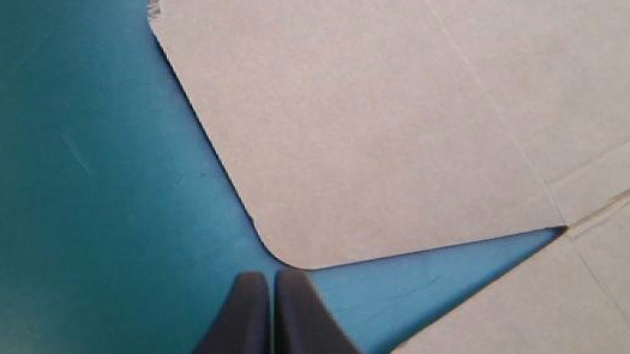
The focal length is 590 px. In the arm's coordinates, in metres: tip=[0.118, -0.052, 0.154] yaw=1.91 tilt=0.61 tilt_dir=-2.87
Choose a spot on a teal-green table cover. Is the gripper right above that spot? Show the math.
Teal-green table cover: at (21, 202)
Going straight down, the gripper lands at: (260, 312)
Offset right in the image ≈ -0.085 m
Offset up in the image ≈ 0.042 m
Image right, in the arm's axes = (cos(yaw), sin(yaw)) = (cos(1.91), sin(1.91)) = (-0.333, 0.943)
Image up, in the arm's axes = (-sin(yaw), cos(yaw)) = (-0.943, -0.333)
Move = offset right × image right + offset up × image up = -0.085 × (-0.333, 0.943) + 0.042 × (-0.943, -0.333) = (-0.011, -0.094) m
New position = tip + move = (0.118, -0.052) + (-0.011, -0.094) = (0.107, -0.146) m
Length of the move = √((-0.011)² + (-0.094)²) = 0.095 m
Lined up (within 0.02 m)? 0.095 ≥ 0.02, so no
